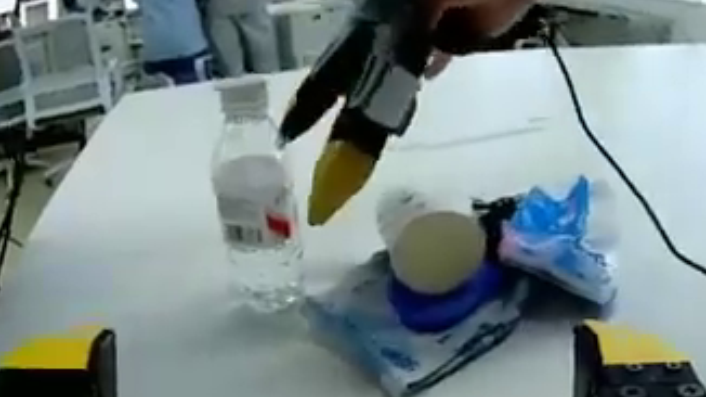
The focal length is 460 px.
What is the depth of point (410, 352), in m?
0.281
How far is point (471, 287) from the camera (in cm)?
33.3
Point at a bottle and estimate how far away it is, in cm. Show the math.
Position in the image: (254, 191)
Endpoints: (218, 201), (290, 188)
Size in pixels = √((290 - 218)² + (201 - 188)²) = 73 px
Real size ≈ 5.2 cm
Distance = focal length · real size / size in pixels = 460 · 5.2 / 73 = 32.8 cm
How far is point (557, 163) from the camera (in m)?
0.555
